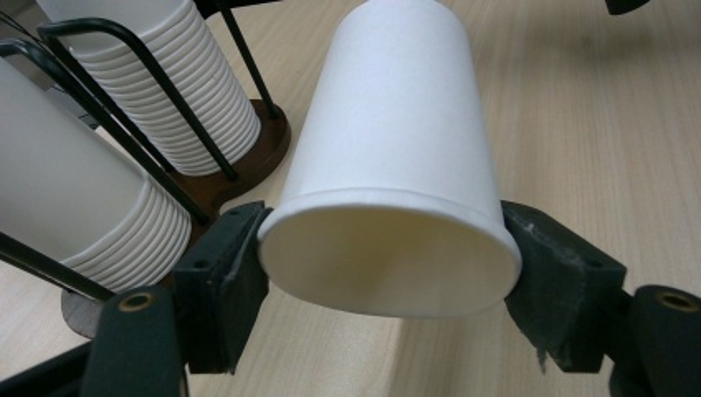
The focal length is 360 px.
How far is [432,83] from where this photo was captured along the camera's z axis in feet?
0.266

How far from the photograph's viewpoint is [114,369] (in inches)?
1.96

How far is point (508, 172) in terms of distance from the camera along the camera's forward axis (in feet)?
0.696

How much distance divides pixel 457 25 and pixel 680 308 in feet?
0.288

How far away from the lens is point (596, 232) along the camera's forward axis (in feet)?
0.582

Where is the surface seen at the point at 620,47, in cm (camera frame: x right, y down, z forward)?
(19.6, -11.0, 25.8)

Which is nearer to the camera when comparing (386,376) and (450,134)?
(450,134)

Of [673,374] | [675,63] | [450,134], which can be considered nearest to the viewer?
[673,374]

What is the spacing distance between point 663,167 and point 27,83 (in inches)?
12.19

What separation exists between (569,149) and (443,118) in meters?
0.176

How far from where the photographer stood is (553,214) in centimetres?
18.9

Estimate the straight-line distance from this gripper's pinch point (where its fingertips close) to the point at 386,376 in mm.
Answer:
85

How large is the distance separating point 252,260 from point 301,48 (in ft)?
1.102

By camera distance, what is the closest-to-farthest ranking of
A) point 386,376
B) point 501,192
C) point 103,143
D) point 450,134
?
point 450,134, point 386,376, point 103,143, point 501,192

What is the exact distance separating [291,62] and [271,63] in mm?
23

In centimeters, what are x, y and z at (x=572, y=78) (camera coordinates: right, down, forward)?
(15.5, -8.4, 24.9)

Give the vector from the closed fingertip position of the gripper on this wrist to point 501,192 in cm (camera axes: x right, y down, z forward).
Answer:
(7.7, -1.1, 9.1)

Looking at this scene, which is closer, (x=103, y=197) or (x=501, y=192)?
(x=103, y=197)

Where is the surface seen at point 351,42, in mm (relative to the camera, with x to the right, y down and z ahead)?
(0, -41, 95)

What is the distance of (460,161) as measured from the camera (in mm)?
69

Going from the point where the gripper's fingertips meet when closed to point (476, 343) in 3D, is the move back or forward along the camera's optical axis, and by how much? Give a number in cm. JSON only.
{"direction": "forward", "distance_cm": 4.5}

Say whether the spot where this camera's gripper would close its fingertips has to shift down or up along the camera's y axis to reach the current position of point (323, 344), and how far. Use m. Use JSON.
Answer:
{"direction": "down", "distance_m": 0.064}

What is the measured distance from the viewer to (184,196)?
21.1 cm

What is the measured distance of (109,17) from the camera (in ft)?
0.580

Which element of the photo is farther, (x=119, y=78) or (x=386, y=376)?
(x=119, y=78)

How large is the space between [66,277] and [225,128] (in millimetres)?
125

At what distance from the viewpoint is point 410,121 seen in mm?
72
